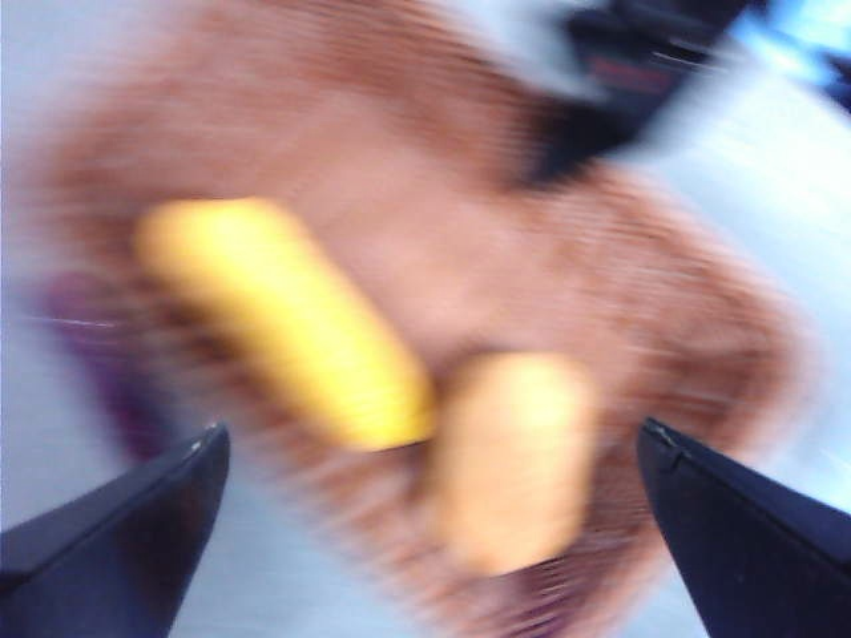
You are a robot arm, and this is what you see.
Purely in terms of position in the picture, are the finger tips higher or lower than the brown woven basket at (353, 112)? lower
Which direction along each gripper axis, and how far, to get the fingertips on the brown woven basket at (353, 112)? left by 0.047 m, up by 0.062 m and forward by 0.247 m
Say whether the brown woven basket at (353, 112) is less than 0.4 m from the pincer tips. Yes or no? yes
